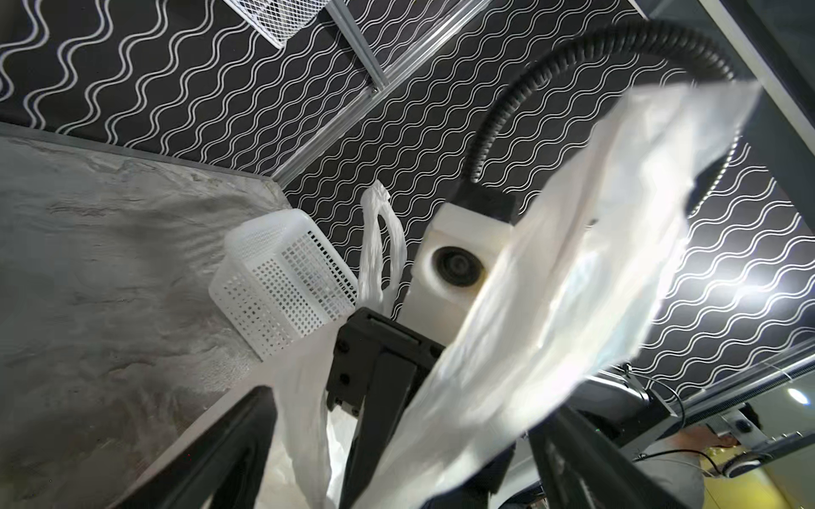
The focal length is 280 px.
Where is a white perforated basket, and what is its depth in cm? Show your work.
Pixel: (284, 283)
Edges: (228, 318), (329, 242)
Size in the image = √((329 − 228)² + (318 − 242)²) = 126 px
Real size ≈ 24.3 cm
Distance from the camera = focal length × real size ÷ size in the image = 280 × 24.3 ÷ 126 = 54.0 cm
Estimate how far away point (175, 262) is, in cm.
41.1
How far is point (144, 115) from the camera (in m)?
0.445
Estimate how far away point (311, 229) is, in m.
0.607
